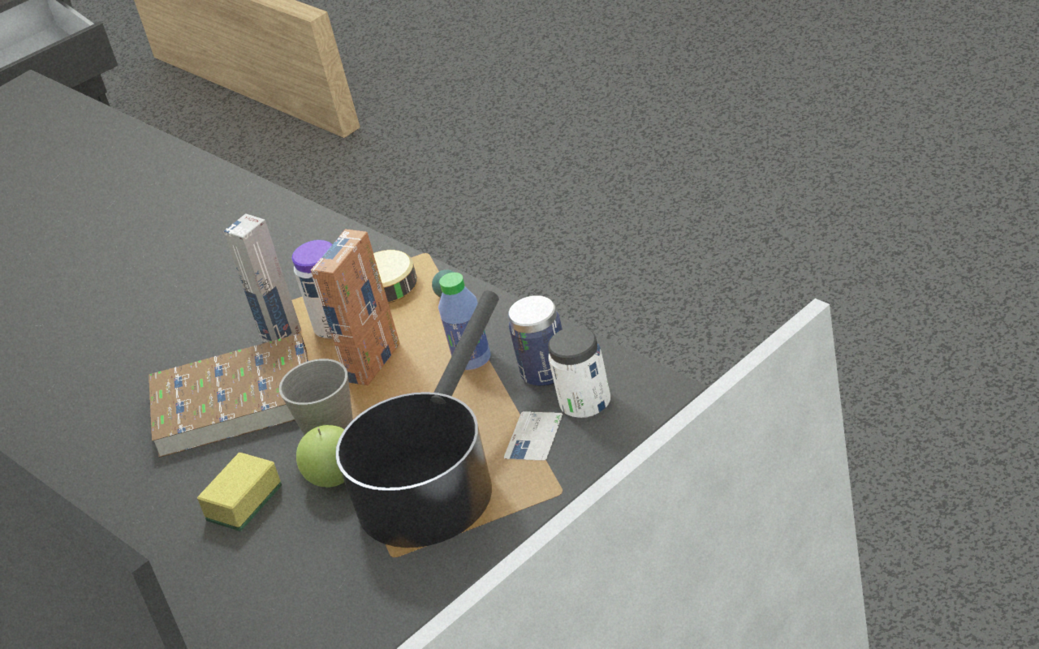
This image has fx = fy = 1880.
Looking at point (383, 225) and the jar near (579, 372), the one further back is point (383, 225).
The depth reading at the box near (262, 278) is 2.48 metres.
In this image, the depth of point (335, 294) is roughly 2.35 metres.
